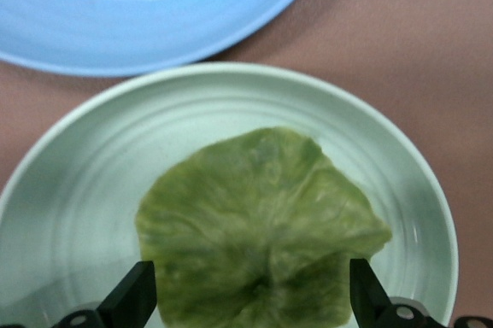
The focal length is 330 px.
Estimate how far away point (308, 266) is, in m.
0.15
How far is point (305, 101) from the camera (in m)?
0.14
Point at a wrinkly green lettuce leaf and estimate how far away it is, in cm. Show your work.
Position in the image: (256, 232)
Edges: (156, 280), (372, 209)
Span in pixels = sqrt((372 - 156)**2 + (280 - 209)**2) = 227 px
Actual span ~ 10.1 cm
Distance = focal length * actual span / span in pixels = 330 * 10.1 / 227 = 14.7 cm
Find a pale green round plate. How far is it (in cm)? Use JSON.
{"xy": [77, 185], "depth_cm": 13.8}
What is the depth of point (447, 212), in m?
0.14
